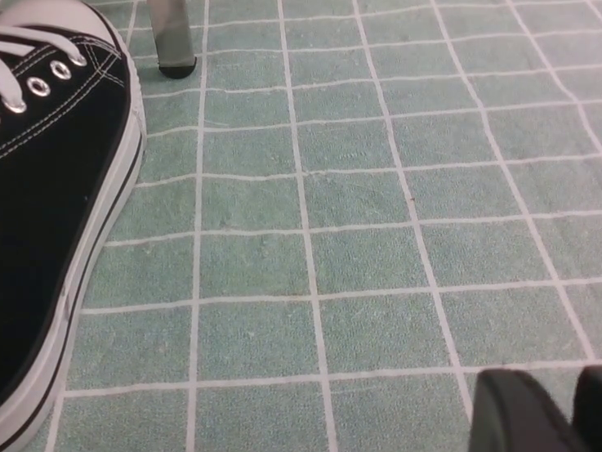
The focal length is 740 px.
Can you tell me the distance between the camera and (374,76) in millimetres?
420

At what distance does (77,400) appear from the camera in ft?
0.85

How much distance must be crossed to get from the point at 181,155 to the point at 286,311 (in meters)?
0.12

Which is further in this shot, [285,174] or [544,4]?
[544,4]

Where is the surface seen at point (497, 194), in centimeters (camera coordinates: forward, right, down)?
(34.2, 8.8, -1.4)

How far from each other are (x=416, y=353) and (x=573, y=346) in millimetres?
57

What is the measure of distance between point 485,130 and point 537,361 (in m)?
0.14

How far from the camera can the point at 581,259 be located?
1.016ft

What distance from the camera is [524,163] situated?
358 millimetres

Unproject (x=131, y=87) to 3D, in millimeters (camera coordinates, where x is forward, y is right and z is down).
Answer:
(369, -85, -69)

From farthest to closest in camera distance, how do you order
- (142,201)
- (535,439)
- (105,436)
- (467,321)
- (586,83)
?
1. (586,83)
2. (142,201)
3. (467,321)
4. (105,436)
5. (535,439)

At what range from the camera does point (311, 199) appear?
13.47 inches

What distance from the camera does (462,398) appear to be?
0.851 ft

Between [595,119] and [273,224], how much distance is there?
17.5cm

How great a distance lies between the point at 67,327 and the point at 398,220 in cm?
14.8

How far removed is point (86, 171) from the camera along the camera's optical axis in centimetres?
31.5

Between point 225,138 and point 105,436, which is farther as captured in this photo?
point 225,138

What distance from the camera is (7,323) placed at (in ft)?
0.78

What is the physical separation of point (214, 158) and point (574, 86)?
0.641 feet

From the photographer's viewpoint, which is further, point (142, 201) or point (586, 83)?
point (586, 83)

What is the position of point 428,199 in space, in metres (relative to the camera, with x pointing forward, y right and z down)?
(0.341, 0.057, -0.012)

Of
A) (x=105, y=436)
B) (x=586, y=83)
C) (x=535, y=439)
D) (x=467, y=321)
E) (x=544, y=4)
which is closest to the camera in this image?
(x=535, y=439)

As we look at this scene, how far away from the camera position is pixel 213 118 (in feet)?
1.29
